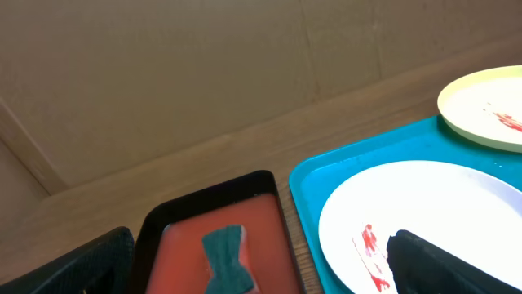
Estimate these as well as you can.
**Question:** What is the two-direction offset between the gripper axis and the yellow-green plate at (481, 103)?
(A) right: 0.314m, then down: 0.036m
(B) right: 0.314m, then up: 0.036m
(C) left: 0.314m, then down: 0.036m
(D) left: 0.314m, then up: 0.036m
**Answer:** (A)

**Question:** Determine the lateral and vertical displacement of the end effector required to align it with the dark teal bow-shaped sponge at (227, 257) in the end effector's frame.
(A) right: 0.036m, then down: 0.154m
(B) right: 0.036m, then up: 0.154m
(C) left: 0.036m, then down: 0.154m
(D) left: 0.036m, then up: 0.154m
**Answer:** (C)

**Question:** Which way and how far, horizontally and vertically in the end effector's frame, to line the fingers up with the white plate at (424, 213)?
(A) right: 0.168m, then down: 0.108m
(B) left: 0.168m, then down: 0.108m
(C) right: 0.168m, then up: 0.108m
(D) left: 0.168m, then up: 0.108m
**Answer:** (A)

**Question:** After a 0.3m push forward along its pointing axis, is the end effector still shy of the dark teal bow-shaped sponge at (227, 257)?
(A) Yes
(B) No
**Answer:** (B)

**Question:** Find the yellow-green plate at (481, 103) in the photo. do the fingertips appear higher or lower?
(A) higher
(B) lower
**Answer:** (B)

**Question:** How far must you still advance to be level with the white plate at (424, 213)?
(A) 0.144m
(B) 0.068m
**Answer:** (A)

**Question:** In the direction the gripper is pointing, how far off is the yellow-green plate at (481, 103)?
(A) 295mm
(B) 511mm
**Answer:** (A)

